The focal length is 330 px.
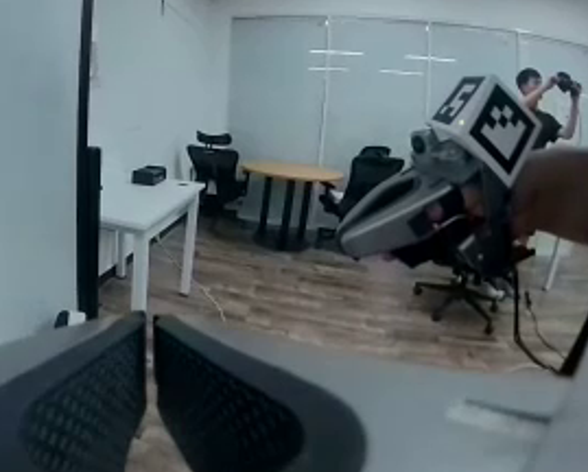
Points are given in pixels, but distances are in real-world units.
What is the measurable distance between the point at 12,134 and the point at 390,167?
10.518ft

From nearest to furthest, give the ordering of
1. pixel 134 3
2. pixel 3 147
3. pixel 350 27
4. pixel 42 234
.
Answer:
pixel 3 147, pixel 42 234, pixel 134 3, pixel 350 27

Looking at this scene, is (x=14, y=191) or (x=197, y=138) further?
(x=197, y=138)

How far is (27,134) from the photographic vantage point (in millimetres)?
241

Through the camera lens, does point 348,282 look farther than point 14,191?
Yes

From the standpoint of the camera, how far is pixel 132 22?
1.760 metres

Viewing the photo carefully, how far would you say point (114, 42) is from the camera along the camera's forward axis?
5.275 feet

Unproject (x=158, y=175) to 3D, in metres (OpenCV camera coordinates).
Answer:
(-0.809, -0.356, 1.905)

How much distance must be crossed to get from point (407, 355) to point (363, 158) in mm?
1707

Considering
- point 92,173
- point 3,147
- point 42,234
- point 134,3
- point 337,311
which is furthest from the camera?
point 337,311

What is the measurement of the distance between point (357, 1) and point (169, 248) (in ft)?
11.061

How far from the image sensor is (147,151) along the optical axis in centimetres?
234.4

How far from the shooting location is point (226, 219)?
12.515ft

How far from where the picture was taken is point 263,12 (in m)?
3.298

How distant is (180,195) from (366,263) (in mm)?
2153

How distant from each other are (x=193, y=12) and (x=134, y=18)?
1.284 m

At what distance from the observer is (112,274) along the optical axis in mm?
2178

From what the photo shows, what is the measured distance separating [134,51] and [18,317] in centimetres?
223.7

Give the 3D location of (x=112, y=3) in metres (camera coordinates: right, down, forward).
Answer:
(-1.000, -1.436, 1.485)

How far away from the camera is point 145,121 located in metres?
2.206

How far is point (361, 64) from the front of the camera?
3603 millimetres

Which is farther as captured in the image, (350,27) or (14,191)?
(350,27)

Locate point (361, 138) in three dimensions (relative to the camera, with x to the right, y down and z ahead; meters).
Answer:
(0.791, -1.043, 3.838)
